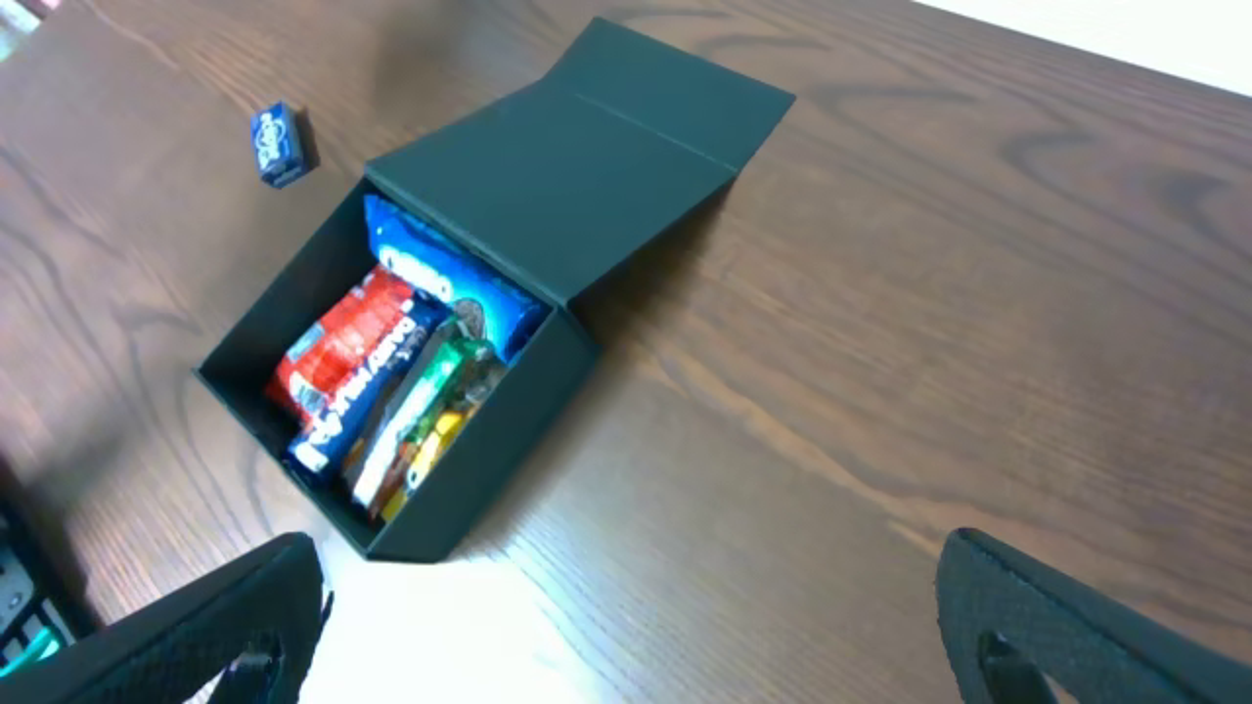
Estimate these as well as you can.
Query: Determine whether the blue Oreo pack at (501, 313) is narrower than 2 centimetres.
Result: no
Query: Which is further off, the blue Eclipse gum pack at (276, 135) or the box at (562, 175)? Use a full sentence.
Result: Of the blue Eclipse gum pack at (276, 135) and the box at (562, 175), the more distant from the viewpoint is the blue Eclipse gum pack.
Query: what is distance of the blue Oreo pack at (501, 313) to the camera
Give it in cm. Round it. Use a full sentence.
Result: The blue Oreo pack at (501, 313) lies at roughly 38 centimetres from the camera.
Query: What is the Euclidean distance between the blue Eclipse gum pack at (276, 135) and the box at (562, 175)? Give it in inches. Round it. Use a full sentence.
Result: Measured point to point, the blue Eclipse gum pack at (276, 135) and the box at (562, 175) are 12 inches apart.
